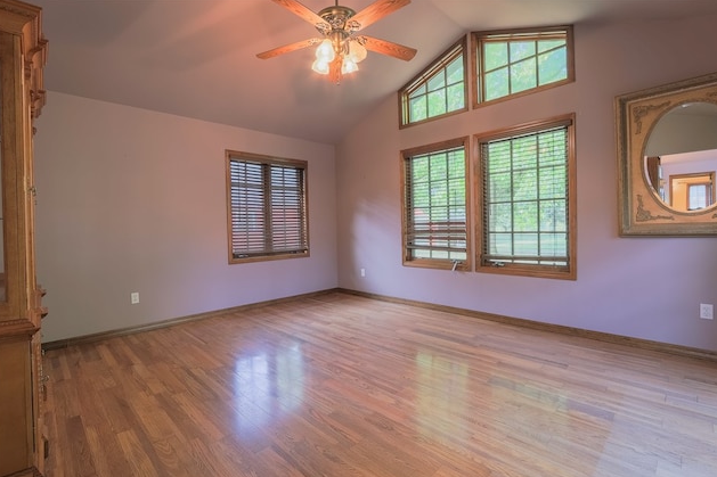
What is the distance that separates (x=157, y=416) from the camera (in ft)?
7.06

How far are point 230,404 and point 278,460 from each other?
0.70 m

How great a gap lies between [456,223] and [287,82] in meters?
2.66

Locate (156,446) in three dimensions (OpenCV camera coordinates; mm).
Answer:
(-1065, 1101, 1855)

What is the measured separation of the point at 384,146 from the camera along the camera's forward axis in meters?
5.13

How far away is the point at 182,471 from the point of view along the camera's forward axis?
5.45 ft

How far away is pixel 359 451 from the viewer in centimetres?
179

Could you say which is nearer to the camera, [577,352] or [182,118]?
[577,352]

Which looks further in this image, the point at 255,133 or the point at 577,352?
the point at 255,133

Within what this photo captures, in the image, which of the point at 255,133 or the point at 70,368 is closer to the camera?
the point at 70,368

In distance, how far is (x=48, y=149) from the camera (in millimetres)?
3400

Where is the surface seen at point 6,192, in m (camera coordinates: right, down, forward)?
(-1.41, -0.18, 1.41)

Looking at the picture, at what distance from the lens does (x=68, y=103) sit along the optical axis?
351cm

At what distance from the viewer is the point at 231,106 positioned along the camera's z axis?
428 cm

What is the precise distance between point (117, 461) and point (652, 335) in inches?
158

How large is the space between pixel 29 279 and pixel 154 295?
2.71 metres

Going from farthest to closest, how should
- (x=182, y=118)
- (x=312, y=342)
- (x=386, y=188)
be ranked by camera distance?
(x=386, y=188) > (x=182, y=118) > (x=312, y=342)

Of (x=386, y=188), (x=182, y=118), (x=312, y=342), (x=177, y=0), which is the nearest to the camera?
(x=177, y=0)

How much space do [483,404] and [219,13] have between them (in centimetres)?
360

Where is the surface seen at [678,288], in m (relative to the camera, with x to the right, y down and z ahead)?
(2.69, 0.42, 2.95)

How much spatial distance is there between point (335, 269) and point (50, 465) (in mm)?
4435

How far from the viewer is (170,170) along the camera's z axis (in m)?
4.15

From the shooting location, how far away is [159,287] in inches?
161
